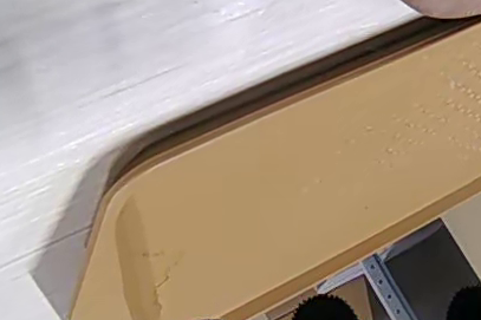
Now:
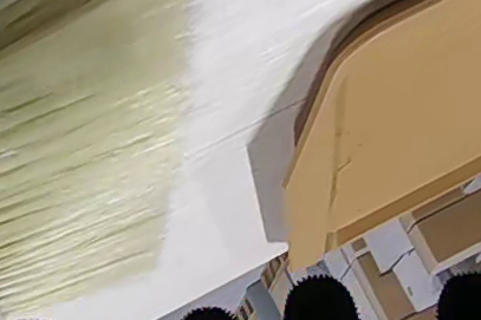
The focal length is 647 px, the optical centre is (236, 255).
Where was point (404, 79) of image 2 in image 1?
[209, 203]
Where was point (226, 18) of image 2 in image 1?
out of view
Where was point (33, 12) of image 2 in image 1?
out of view
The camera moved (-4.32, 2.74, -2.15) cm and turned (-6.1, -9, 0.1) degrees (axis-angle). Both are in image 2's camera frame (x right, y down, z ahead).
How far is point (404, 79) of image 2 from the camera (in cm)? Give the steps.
Same point in image 1: (209, 203)
Lens distortion: small
Without the rotation = (209, 203) rotated by (6.1, 9, -0.1) degrees = (311, 132)
Shift in x = 311 - 404 = -93 px
Pixels from centre = 311 - 236 = 75 px
Depth = (focal length × move right - pixels from centre × move ahead) / shift = (647 × (-4.32) - 75 × (-2.15)) / (-93) = (-2795.04 - (-161.25)) / (-93) = -2633.79 / (-93) = 28.3 cm
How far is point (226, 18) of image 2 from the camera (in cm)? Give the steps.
Same point in image 1: out of view, so can't triangulate
Depth ≈ 19.9 cm
